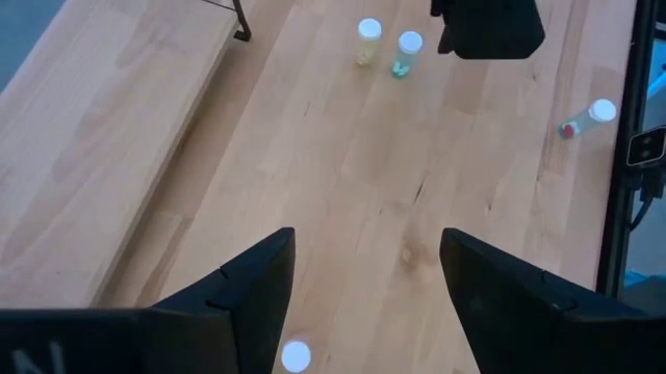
Input: does the white-capped bottle at (297,356) fall within 30 centimeters of gripper tips
Options: No | Yes
Output: Yes
